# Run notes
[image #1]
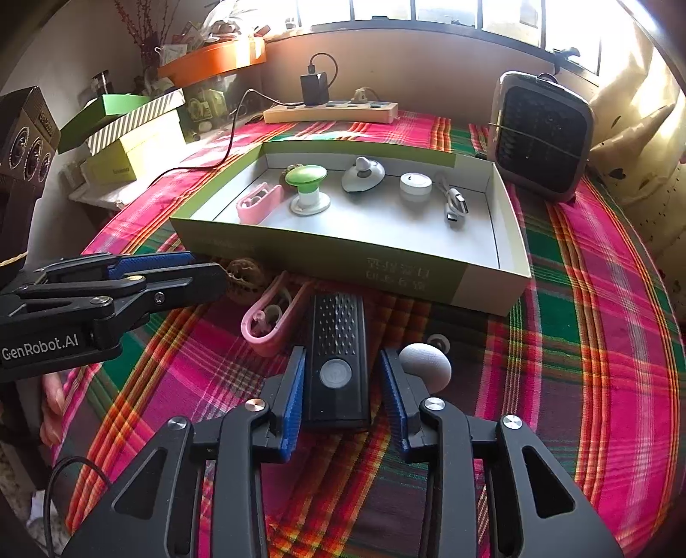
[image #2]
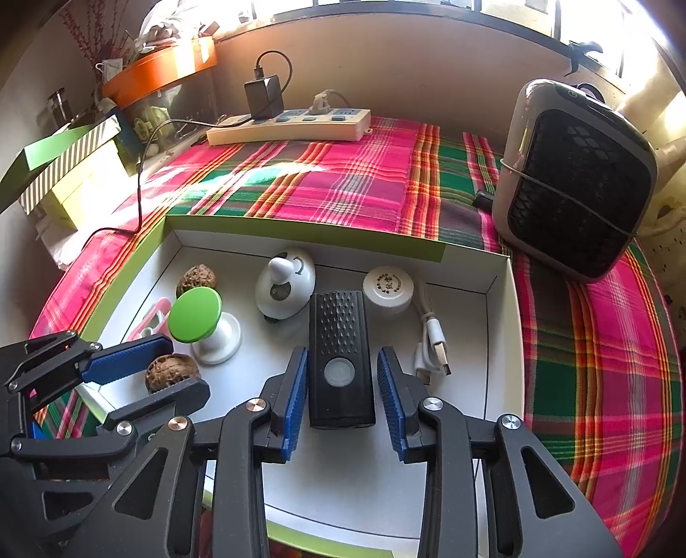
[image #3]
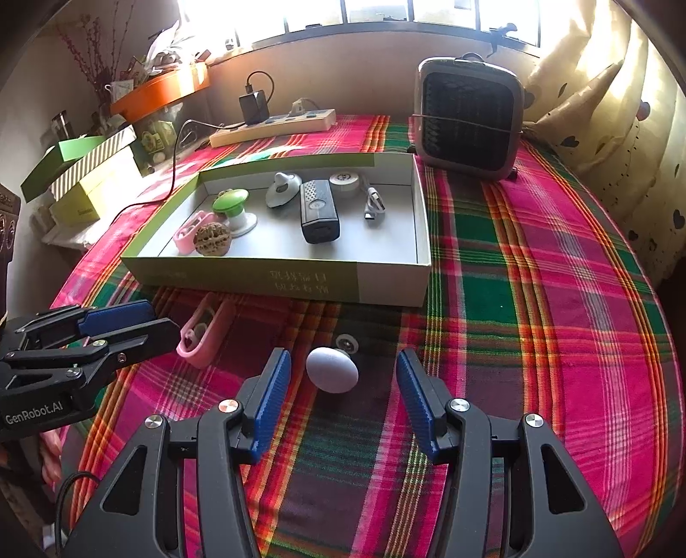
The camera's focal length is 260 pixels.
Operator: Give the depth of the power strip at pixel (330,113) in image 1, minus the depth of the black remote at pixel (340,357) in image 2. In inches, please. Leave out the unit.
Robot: 11.0
